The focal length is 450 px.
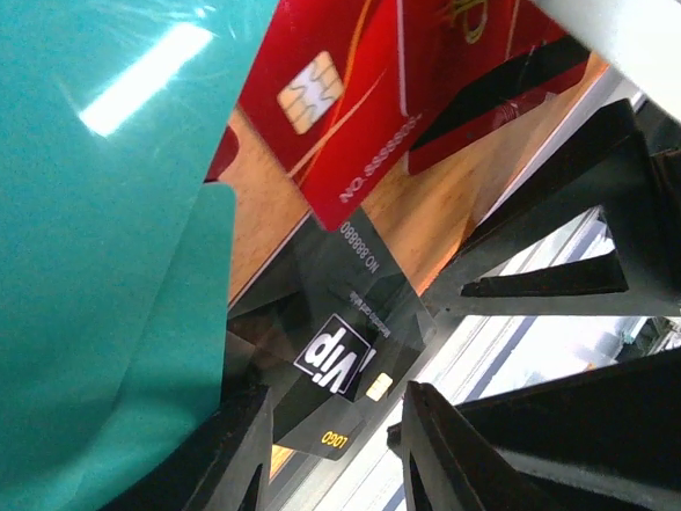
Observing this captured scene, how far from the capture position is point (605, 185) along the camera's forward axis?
4.39 inches

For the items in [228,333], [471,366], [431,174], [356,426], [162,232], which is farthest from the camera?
[471,366]

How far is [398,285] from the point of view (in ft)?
0.40

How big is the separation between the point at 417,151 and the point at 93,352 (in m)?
0.07

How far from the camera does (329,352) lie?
111 millimetres

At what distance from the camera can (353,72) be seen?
76 millimetres

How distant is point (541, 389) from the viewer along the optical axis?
0.09 meters

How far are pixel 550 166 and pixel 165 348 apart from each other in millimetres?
106

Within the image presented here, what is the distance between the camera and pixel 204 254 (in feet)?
0.23

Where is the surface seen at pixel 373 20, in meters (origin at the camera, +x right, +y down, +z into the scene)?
(0.005, -0.038, 0.073)

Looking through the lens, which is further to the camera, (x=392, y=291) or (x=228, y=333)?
(x=392, y=291)

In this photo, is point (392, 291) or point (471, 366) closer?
point (392, 291)

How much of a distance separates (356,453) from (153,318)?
0.355 feet

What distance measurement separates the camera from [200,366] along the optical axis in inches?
3.15

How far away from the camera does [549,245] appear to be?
19.5cm

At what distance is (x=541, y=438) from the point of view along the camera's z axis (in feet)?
0.26

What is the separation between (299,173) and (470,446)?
0.05 meters

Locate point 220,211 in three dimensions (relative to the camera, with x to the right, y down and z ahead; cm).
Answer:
(-1.8, -0.7, 6.8)

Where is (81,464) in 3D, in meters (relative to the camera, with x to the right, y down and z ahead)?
(-0.041, 0.033, 0.071)

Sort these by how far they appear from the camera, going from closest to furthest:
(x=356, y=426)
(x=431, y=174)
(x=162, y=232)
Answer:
(x=162, y=232), (x=431, y=174), (x=356, y=426)

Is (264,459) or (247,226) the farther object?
(264,459)

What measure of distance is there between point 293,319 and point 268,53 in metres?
0.05

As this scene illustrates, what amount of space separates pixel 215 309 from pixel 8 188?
0.04m
